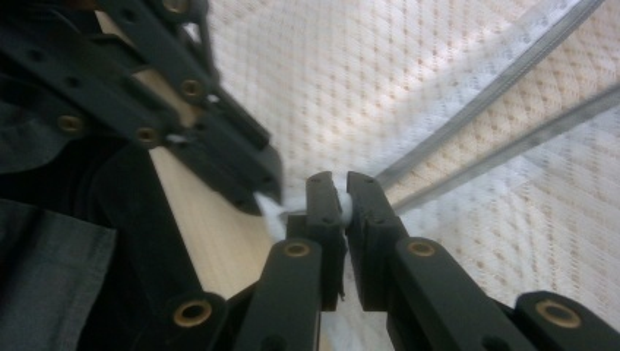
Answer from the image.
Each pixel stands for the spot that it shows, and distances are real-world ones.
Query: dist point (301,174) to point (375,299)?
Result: about 0.062 metres
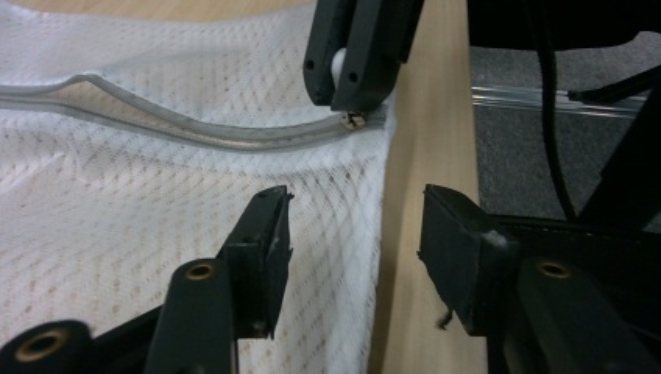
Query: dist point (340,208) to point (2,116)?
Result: about 0.166 metres
